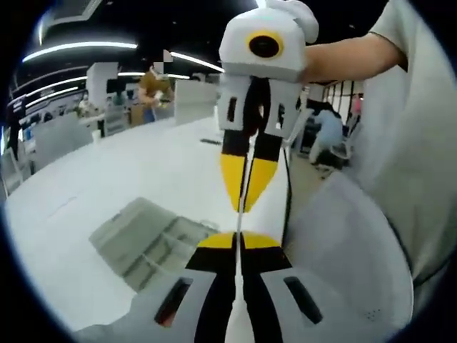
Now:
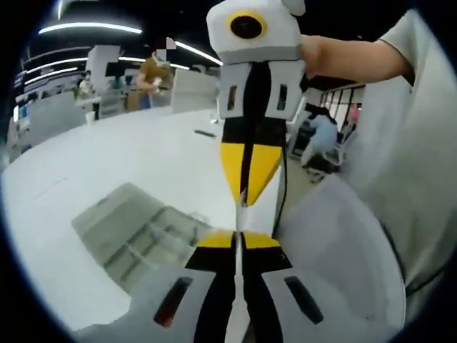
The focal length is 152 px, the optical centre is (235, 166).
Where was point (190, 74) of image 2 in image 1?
[190, 84]
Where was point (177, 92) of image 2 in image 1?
[179, 103]
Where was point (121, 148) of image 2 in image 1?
[129, 164]
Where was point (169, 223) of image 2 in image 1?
[182, 232]
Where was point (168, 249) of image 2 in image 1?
[182, 256]
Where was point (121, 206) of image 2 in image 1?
[135, 220]
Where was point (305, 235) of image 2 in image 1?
[313, 234]
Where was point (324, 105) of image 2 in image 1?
[327, 99]
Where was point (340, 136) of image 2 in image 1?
[346, 129]
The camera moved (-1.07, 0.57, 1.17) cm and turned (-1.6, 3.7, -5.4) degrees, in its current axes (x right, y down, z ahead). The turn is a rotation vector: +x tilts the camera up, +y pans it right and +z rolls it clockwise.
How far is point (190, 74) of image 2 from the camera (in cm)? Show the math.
Match in image 1: (190, 84)
Lens distortion: too large to triangulate
Estimated depth ≈ 107.8 cm
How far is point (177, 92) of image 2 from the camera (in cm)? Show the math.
Match in image 1: (179, 103)
Lens distortion: too large to triangulate
Estimated depth ≈ 101.6 cm
